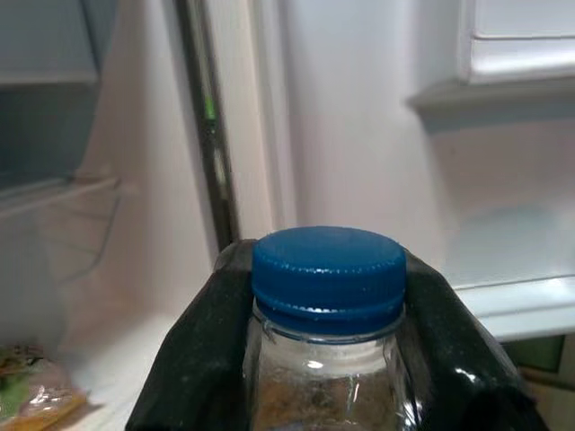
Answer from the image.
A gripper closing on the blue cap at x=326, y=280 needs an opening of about 2.8 cm.
